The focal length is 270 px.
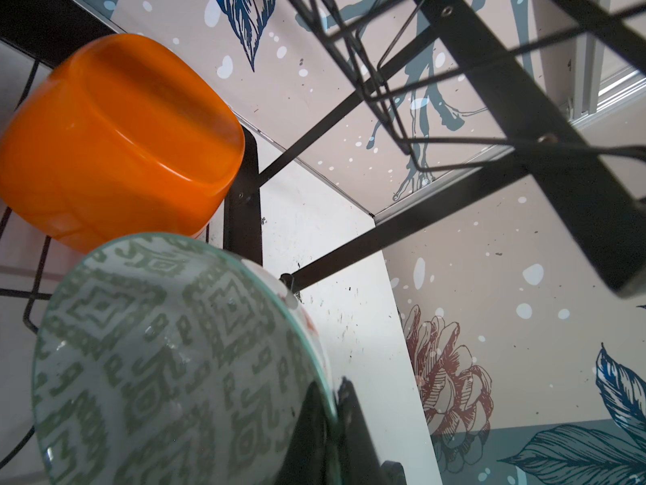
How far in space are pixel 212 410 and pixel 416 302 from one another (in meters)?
0.524

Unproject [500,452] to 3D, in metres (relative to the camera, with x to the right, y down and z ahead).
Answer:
(0.283, 0.312, 0.429)

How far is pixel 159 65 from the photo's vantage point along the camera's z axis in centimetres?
15.5

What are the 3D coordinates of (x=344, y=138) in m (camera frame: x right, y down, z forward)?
(0.039, -0.174, 0.485)

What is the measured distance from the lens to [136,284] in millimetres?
113

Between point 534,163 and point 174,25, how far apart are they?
1.272 feet

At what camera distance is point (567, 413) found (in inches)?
15.33

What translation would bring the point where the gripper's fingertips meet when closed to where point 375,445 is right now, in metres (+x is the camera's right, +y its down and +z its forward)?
(0.062, 0.177, 0.231)

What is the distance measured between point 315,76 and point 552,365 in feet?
1.782

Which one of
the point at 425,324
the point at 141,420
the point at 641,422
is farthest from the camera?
the point at 425,324

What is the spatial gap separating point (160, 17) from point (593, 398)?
2.359 ft

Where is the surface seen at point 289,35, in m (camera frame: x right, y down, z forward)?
(-0.042, -0.246, 0.344)

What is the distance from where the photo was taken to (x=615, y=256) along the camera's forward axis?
0.252 feet

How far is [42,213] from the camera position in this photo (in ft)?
0.471

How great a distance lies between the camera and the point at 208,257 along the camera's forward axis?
103mm

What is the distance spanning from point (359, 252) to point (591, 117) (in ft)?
1.883

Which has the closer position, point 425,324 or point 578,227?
point 578,227

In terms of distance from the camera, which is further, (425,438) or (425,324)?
(425,324)

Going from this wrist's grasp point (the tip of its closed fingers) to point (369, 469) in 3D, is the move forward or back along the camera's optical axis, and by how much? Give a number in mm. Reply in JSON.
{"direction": "back", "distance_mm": 35}

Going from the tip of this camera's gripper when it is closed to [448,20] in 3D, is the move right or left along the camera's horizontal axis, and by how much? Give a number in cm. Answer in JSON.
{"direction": "right", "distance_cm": 6.5}

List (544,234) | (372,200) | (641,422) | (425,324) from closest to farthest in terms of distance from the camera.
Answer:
1. (641,422)
2. (544,234)
3. (425,324)
4. (372,200)

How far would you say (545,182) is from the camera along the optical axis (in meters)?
0.095

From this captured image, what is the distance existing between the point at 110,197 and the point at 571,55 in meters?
0.592

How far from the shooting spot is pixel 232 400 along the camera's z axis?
0.430 ft

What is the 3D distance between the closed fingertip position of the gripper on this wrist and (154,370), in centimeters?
8.7

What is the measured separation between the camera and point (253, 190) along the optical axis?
230mm

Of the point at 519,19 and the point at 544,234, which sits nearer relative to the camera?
the point at 519,19
